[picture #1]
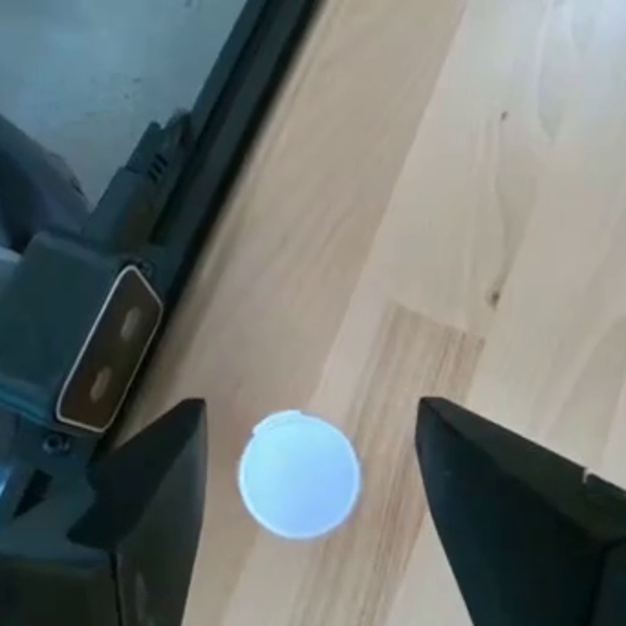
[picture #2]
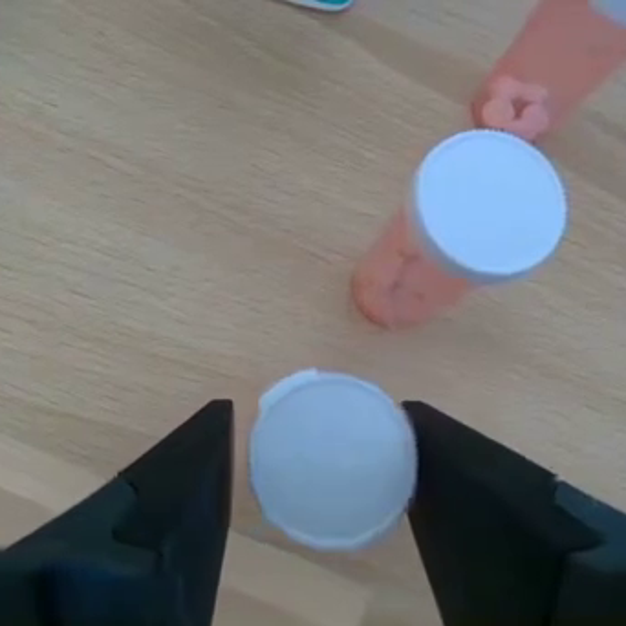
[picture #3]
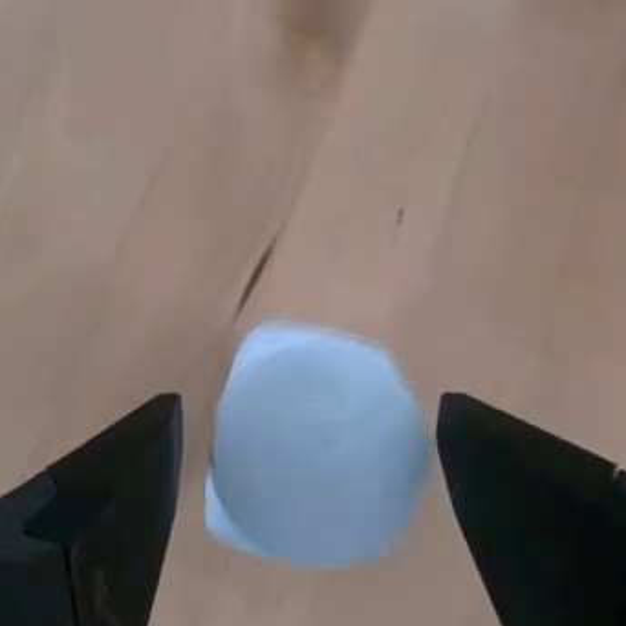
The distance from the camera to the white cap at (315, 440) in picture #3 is 4.2 inches.
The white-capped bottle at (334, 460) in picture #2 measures 1.0 inches across.
